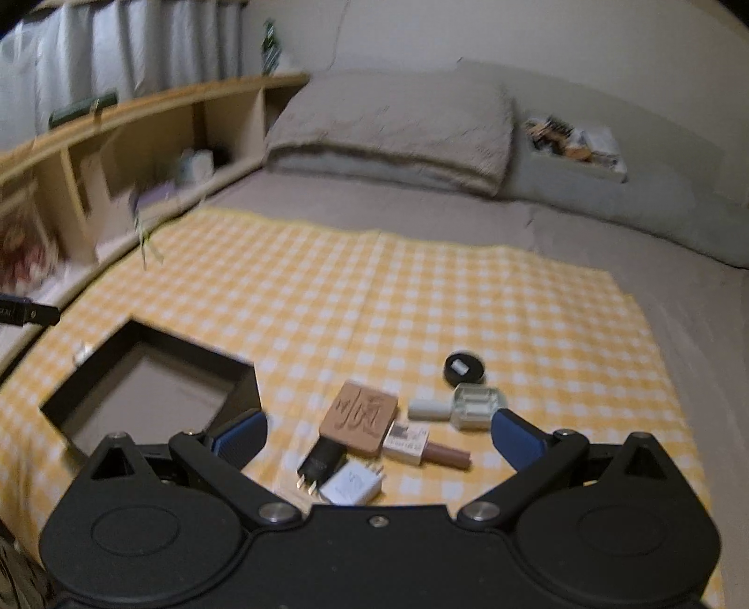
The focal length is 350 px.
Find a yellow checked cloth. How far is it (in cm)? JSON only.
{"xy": [323, 307], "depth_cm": 52.6}
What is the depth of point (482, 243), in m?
0.708
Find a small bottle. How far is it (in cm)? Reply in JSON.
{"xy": [271, 49], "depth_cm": 102.4}
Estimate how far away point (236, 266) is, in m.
0.590
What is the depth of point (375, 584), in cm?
4.0
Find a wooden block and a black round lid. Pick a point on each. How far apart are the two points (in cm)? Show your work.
Wooden block: at (360, 417), depth ~ 35.5 cm
Black round lid: at (464, 367), depth ~ 41.4 cm
Offset across the image ~ 13.0 cm
Depth offset = 41.4 - 35.5 = 5.9 cm
Distance = sqrt(offset across the image**2 + depth offset**2) = sqrt(13.0**2 + 5.9**2) = 14.3 cm
